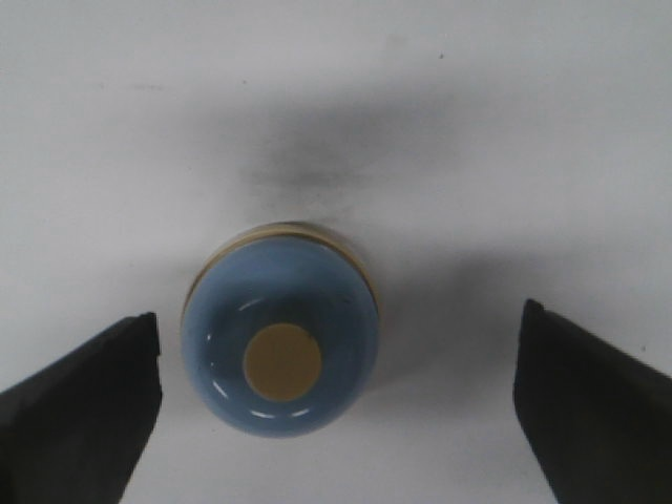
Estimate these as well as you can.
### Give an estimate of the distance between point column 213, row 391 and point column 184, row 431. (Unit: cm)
4.0 cm.

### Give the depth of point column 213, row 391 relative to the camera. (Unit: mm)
133 mm.

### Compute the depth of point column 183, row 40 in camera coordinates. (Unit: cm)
15.4 cm.

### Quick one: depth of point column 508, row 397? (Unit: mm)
170 mm.

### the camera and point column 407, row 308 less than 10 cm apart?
No.

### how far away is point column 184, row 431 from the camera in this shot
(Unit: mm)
163 mm.

